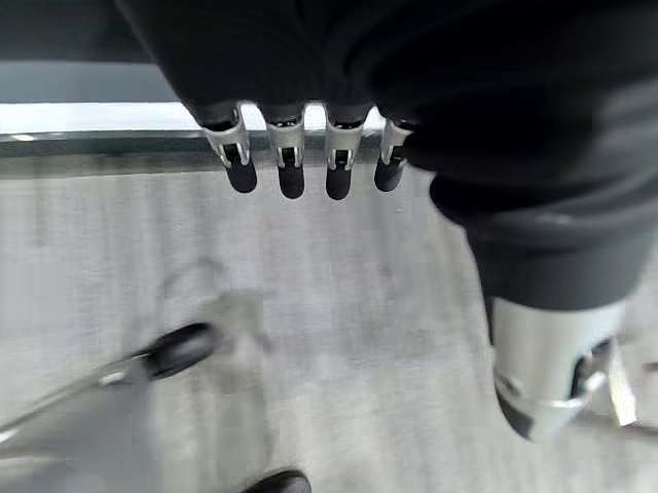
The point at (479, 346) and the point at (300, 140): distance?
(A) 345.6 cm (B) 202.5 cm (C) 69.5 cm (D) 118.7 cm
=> (C)
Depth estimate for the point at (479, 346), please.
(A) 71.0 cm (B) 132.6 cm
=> (A)
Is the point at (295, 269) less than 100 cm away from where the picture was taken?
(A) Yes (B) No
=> (A)
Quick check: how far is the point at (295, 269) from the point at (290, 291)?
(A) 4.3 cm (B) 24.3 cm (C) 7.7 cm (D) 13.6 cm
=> (A)
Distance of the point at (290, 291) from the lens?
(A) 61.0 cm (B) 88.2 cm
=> (A)
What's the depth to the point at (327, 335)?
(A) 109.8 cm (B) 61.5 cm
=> (B)
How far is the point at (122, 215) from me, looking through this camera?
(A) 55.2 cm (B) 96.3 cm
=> (A)
